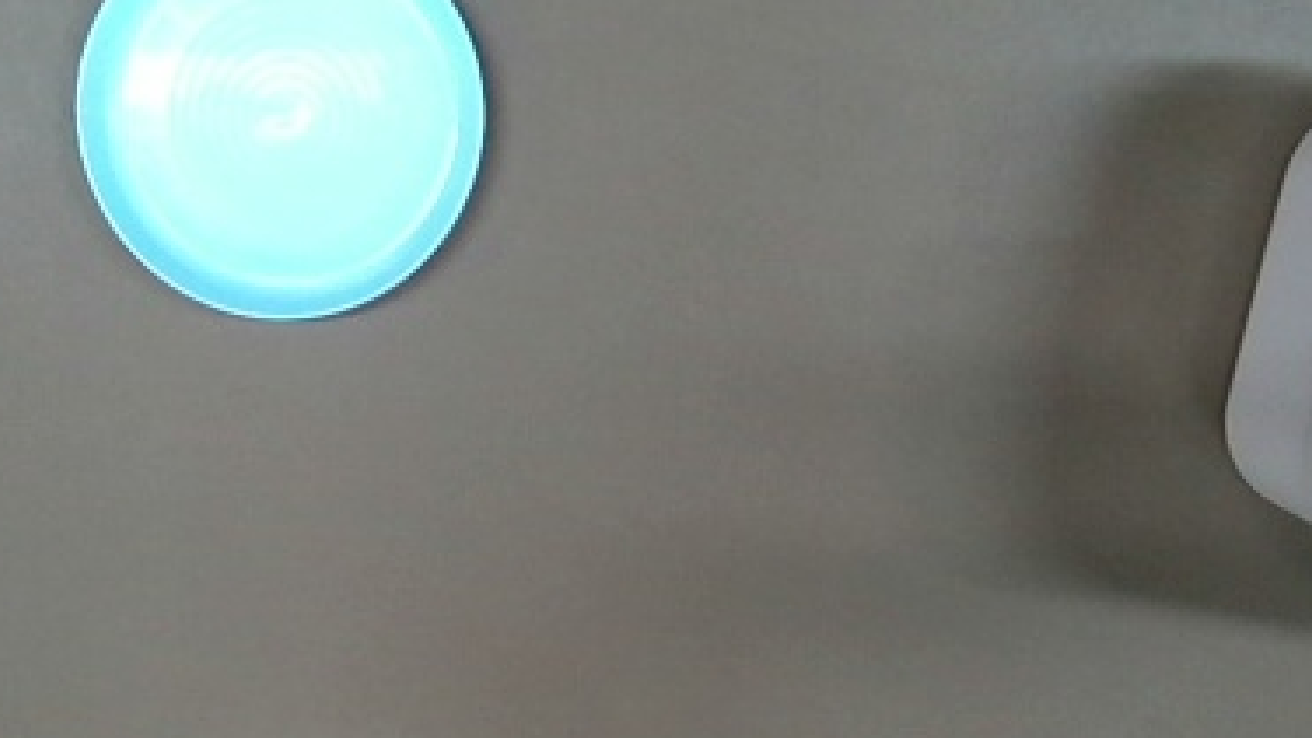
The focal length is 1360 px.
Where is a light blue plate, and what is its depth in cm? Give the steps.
Location: (278, 68)
Edge pixels: (78, 111), (481, 111)
Apparent size = 481 - 78 = 403 px
Actual size ≈ 18.3 cm
Distance = focal length × actual size / apparent size = 1360 × 18.3 / 403 = 61.8 cm
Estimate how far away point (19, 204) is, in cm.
63.6
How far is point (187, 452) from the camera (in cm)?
65.4
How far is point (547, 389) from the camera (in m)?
0.647
